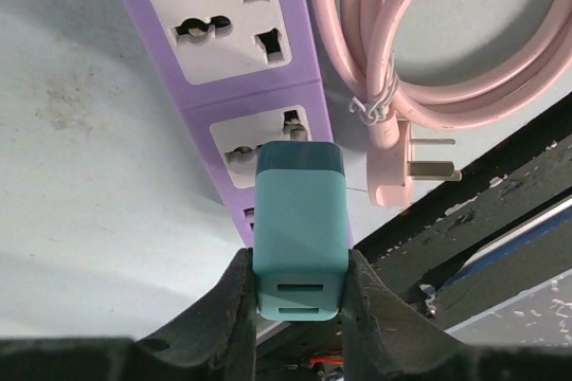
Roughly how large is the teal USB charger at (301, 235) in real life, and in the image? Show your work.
Real span ≈ 5.3 cm
Edge pixels: (299, 320), (304, 142)
Span in the image = √((304 - 299)² + (320 - 142)²) = 178 px
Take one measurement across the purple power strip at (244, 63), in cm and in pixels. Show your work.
Real span ≈ 4.8 cm
Edge pixels: (174, 99), (310, 30)
Span in the image = √((310 - 174)² + (99 - 30)²) = 153 px
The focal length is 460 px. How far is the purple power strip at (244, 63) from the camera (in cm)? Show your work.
Depth = focal length · real span / span in the image = 460 · 4.8 / 153 = 14.4 cm
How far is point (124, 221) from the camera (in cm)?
23.4
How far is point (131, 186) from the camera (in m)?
0.215
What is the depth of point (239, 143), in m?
0.162
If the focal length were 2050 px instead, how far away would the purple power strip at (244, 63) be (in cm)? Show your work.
Depth = focal length · real span / span in the image = 2050 · 4.8 / 153 = 64.3 cm
